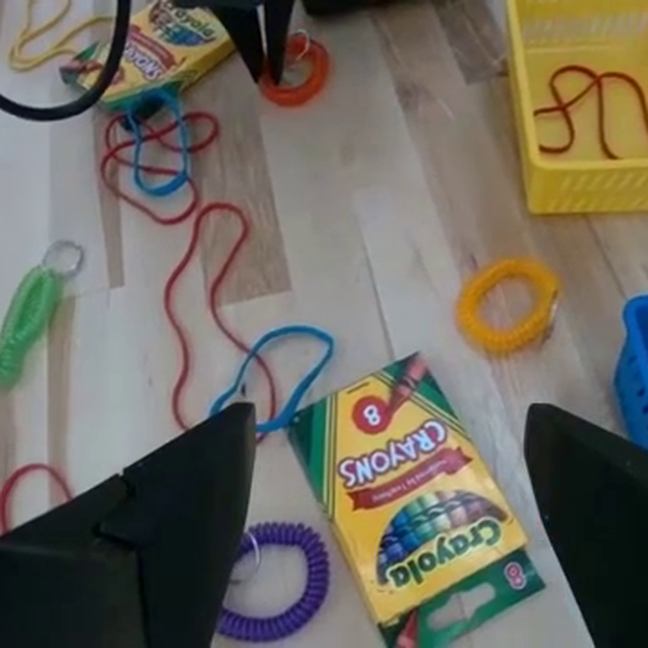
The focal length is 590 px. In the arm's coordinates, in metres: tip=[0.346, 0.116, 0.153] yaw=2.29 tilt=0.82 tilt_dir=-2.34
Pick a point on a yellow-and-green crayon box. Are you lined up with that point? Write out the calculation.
Yellow-and-green crayon box: pixel (429, 531)
Going straight down, the gripper lands at: (393, 531)
Offset right in the image ≈ 0.015 m
Offset up in the image ≈ -0.001 m
Image right, in the arm's axes = (cos(yaw), sin(yaw)) = (cos(2.29), sin(2.29)) = (-0.659, 0.752)
Image up, in the arm's axes = (-sin(yaw), cos(yaw)) = (-0.752, -0.659)
Move = offset right × image right + offset up × image up = 0.015 × (-0.659, 0.752) + (-0.001) × (-0.752, -0.659) = (-0.009, 0.012) m
Goal = tip + move = (0.346, 0.116) + (-0.009, 0.012) = (0.337, 0.128) m
Distance to move = √((-0.009)² + 0.012²) = 0.015 m
Lined up (within 0.02 m)? 0.015 < 0.02, so yes
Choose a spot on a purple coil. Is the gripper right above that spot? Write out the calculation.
Purple coil: pixel (276, 533)
Going straight down, the gripper lands at: (393, 531)
Offset right in the image ≈ -0.052 m
Offset up in the image ≈ 0.000 m
Image right, in the arm's axes = (cos(yaw), sin(yaw)) = (cos(2.29), sin(2.29)) = (-0.659, 0.752)
Image up, in the arm's axes = (-sin(yaw), cos(yaw)) = (-0.752, -0.659)
Move = offset right × image right + offset up × image up = -0.052 × (-0.659, 0.752) + 0.000 × (-0.752, -0.659) = (0.034, -0.039) m
Goal = tip + move = (0.346, 0.116) + (0.034, -0.039) = (0.380, 0.077) m
Distance to move = √(0.034² + (-0.039)²) = 0.052 m
Lined up (within 0.02 m)? 0.052 ≥ 0.02, so no
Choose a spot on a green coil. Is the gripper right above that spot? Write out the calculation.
Green coil: pixel (36, 297)
Going straight down, the gripper lands at: (393, 531)
Offset right in the image ≈ -0.188 m
Offset up in the image ≈ 0.122 m
Image right, in the arm's axes = (cos(yaw), sin(yaw)) = (cos(2.29), sin(2.29)) = (-0.659, 0.752)
Image up, in the arm's axes = (-sin(yaw), cos(yaw)) = (-0.752, -0.659)
Move = offset right × image right + offset up × image up = -0.188 × (-0.659, 0.752) + 0.122 × (-0.752, -0.659) = (0.032, -0.222) m
Goal = tip + move = (0.346, 0.116) + (0.032, -0.222) = (0.378, -0.106) m
Distance to move = √(0.032² + (-0.222)²) = 0.224 m
Lined up (within 0.02 m)? 0.224 ≥ 0.02, so no
